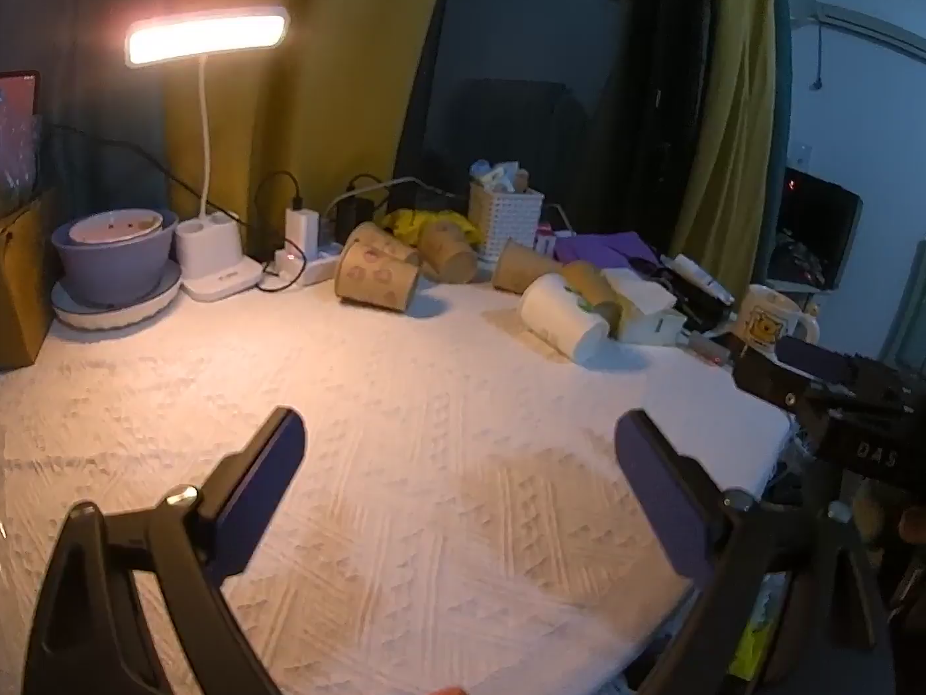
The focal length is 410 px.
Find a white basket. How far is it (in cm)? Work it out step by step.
Pixel: (505, 217)
Opposite edges: (471, 220), (536, 228)
Size in the image = √((536 − 471)² + (228 − 220)²) = 65 px
True size ≈ 11.0 cm
Depth = focal length × true size ÷ size in the image = 410 × 11.0 ÷ 65 = 69.4 cm
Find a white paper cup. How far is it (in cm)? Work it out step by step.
Pixel: (557, 313)
Opposite edges: (528, 287), (596, 352)
Size in the image = √((596 − 528)² + (352 − 287)²) = 94 px
True size ≈ 10.0 cm
Depth = focal length × true size ÷ size in the image = 410 × 10.0 ÷ 94 = 43.6 cm
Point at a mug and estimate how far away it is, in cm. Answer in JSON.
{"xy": [770, 316], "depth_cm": 44.6}
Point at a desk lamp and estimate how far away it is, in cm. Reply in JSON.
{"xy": [214, 268], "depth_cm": 44.1}
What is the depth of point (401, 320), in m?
0.45
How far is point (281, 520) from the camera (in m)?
0.20
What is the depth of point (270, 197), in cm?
49.5
